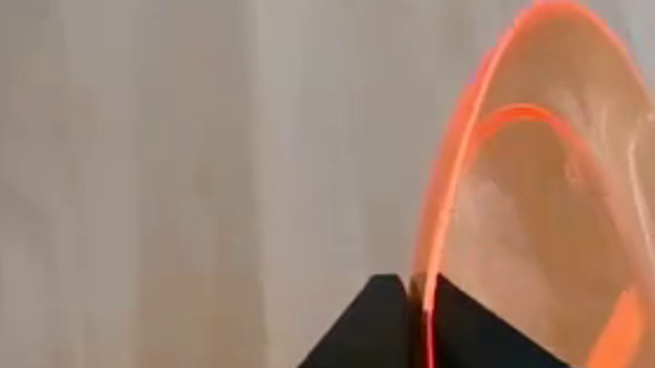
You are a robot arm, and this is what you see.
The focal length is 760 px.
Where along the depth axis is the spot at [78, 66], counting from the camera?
28.3 centimeters
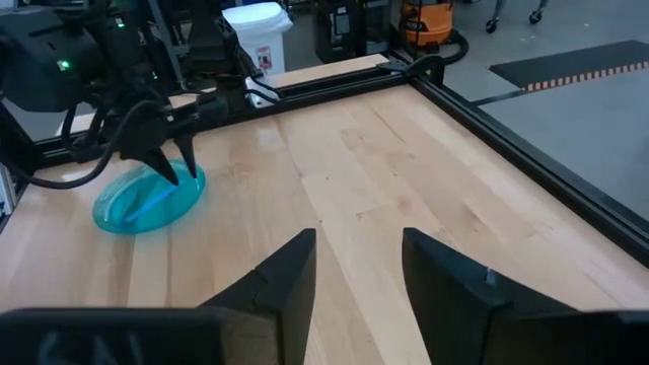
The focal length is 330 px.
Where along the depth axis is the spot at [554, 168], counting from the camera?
44.6 centimeters
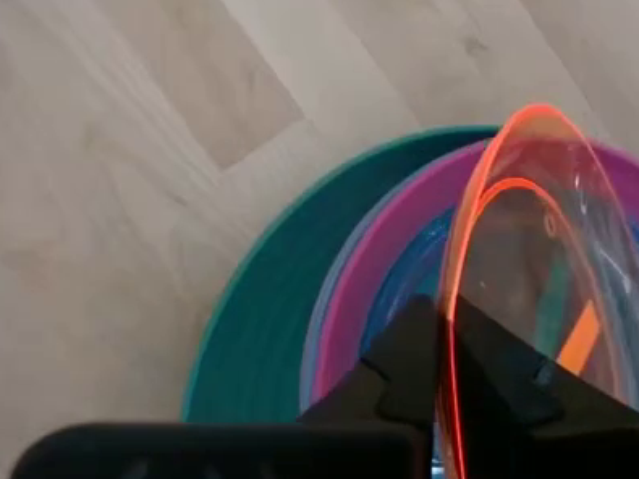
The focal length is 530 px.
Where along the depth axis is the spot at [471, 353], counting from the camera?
7.7 centimeters
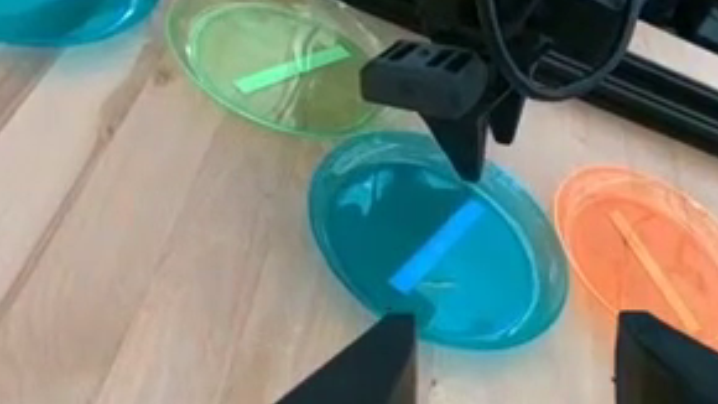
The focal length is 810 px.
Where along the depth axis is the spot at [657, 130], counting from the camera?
62.3 centimeters
